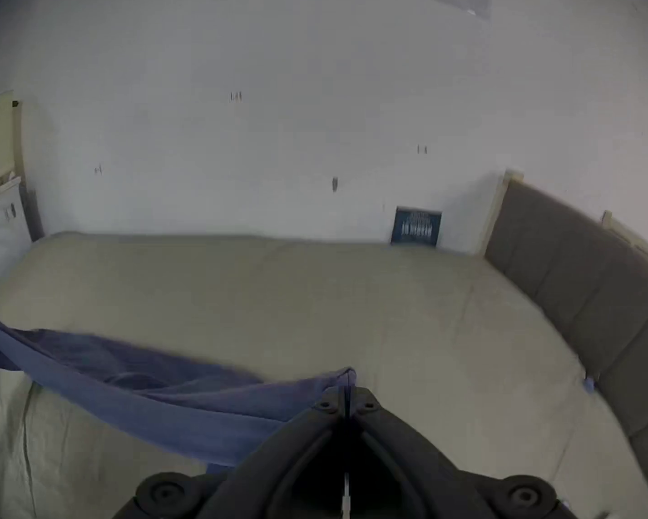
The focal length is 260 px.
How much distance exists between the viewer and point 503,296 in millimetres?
570

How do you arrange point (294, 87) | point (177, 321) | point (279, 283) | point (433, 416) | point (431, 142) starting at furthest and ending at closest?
point (431, 142)
point (294, 87)
point (279, 283)
point (177, 321)
point (433, 416)

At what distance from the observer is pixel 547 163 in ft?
2.385

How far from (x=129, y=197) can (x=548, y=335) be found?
4.570 ft

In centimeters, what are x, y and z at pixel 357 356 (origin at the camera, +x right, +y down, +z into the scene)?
(5.6, 16.8, 42.3)

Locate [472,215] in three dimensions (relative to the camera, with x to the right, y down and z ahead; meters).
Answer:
(0.552, -0.175, 0.855)

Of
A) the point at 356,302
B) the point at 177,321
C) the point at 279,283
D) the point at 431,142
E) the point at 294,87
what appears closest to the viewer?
the point at 177,321

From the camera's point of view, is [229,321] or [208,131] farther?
[208,131]

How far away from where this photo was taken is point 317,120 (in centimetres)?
72.4

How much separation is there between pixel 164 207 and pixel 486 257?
118.9 cm

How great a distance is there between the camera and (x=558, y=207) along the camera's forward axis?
0.480 meters

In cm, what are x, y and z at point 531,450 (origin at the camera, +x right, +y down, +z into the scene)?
(30.5, 28.4, 22.6)

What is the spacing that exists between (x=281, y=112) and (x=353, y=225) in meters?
0.444

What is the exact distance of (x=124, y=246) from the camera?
2.474 feet

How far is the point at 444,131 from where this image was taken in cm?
72.2

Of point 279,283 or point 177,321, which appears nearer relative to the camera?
point 177,321

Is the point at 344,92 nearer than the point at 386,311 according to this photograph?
No

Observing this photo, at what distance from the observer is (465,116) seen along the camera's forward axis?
68.9cm

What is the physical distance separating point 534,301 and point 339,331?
0.534m

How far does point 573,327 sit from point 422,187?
0.632m

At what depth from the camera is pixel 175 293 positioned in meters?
0.547

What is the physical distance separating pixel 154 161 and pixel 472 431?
1133 mm

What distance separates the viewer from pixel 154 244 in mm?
774
